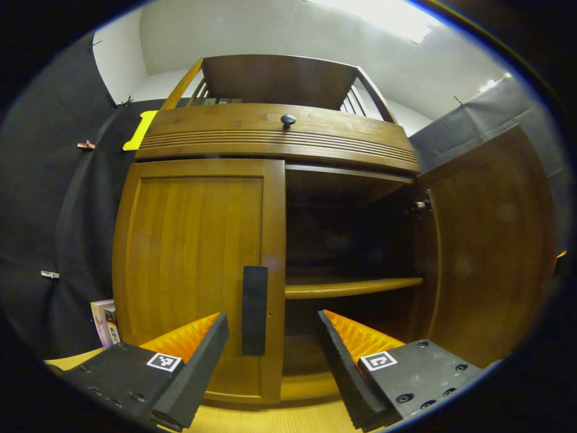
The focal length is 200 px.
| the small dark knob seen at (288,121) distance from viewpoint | 31.0 cm |
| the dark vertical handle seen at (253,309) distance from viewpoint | 22.0 cm |
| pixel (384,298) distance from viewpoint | 42.4 cm |
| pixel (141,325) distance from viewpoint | 20.5 cm |
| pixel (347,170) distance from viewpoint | 33.4 cm |
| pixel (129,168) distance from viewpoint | 26.4 cm |
